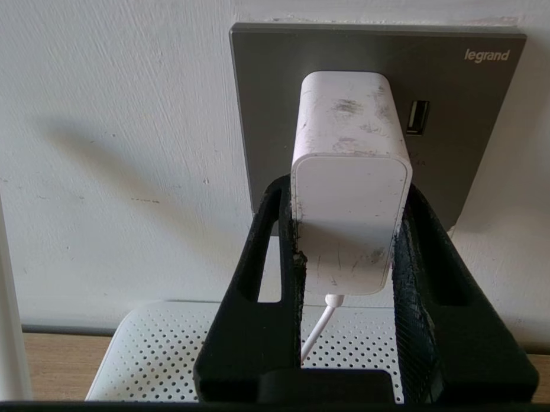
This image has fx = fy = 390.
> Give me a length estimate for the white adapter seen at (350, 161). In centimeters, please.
6.8
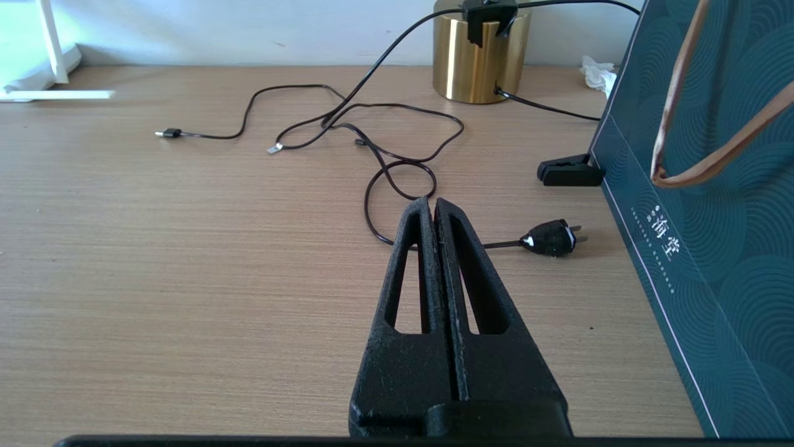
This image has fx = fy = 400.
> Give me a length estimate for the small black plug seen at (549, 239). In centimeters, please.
4.5
